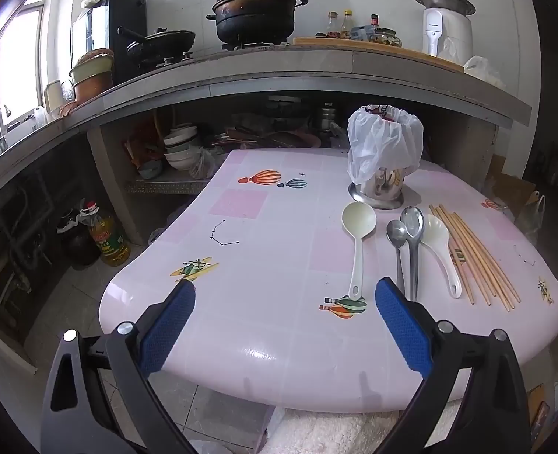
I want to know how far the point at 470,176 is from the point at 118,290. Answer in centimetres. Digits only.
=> 90.7
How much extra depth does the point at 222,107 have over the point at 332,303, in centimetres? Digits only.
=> 74.4
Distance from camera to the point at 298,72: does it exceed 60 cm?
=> no
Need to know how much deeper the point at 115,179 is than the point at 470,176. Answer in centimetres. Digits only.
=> 28.4
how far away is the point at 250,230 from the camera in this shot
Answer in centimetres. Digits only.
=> 36.5
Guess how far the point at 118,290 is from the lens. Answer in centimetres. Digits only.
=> 24.2
